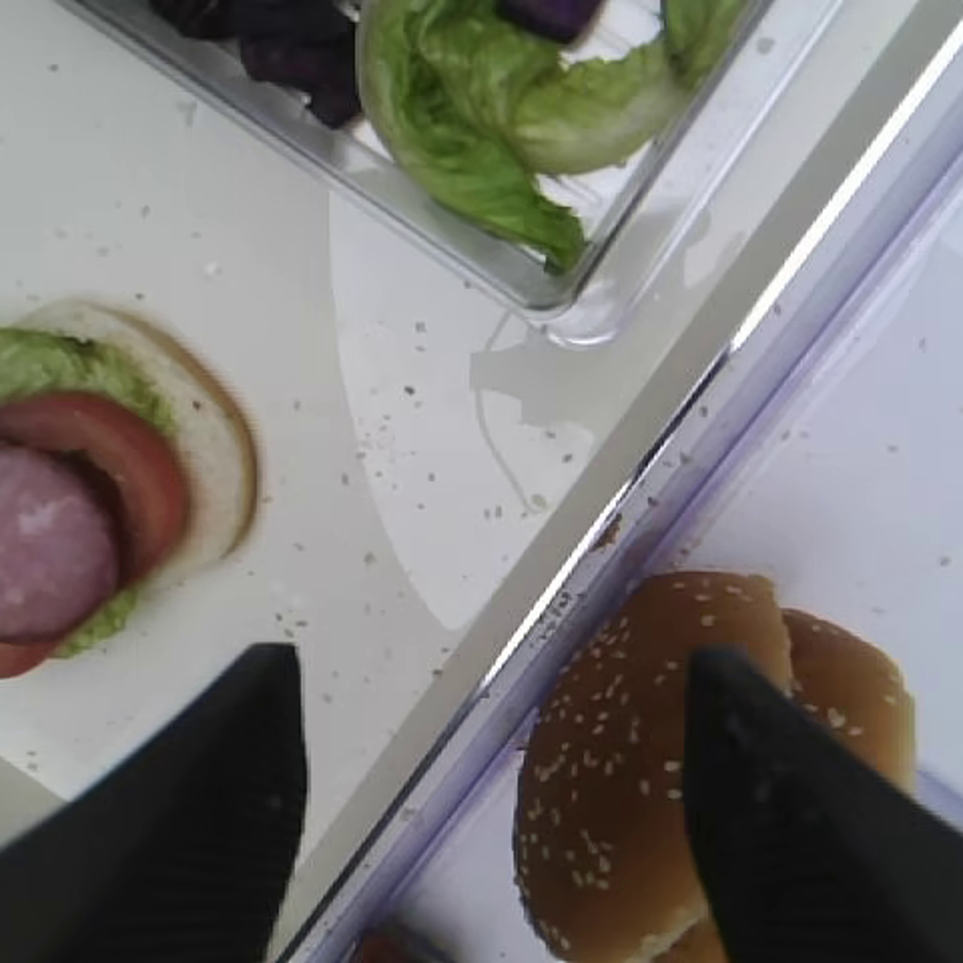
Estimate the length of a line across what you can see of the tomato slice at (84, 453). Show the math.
True size ≈ 5.3 cm
Opposite edges: (25, 399), (179, 540)
Size in pixels = sqrt((179 - 25)^2 + (540 - 399)^2) = 209 px
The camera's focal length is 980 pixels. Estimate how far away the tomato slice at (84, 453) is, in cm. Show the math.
Distance = focal length * true size / size in pixels = 980 * 5.3 / 209 = 24.9 cm
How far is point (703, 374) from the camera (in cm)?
25.2
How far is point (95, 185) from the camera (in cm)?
27.1
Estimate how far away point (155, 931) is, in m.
0.074
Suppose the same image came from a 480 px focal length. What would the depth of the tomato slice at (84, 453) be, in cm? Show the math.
Distance = focal length * true size / size in pixels = 480 * 5.3 / 209 = 12.2 cm
